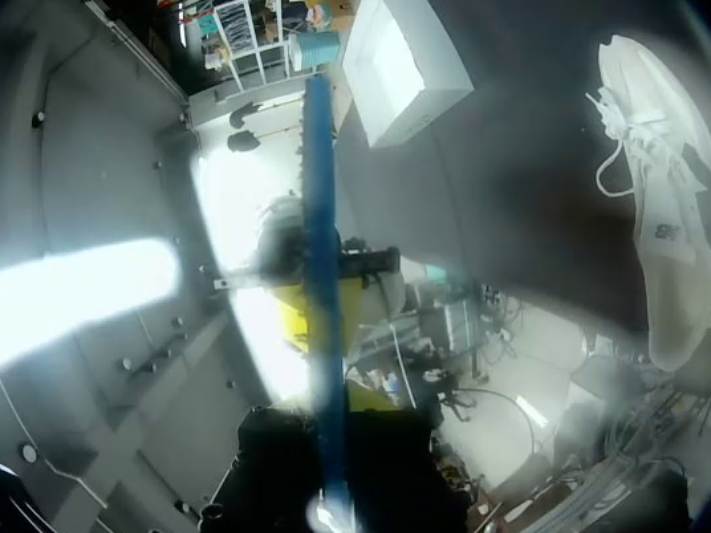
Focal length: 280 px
I want the one farther from the camera, point (155, 434) or point (141, 460).
point (155, 434)

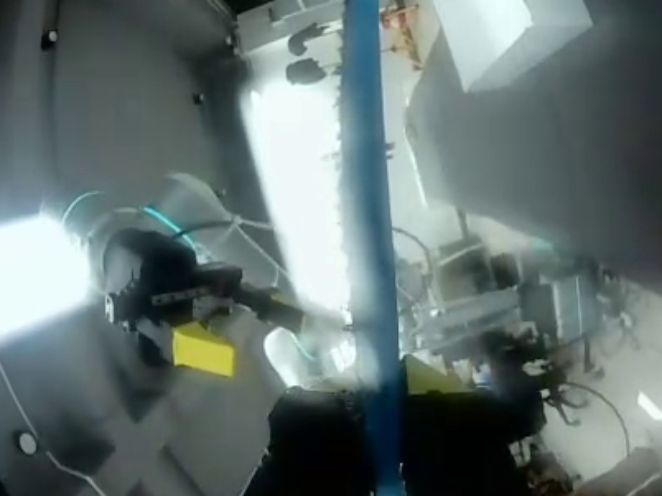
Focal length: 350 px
I want the one farther from the camera, point (335, 50) or the insole at (368, 226).
point (335, 50)

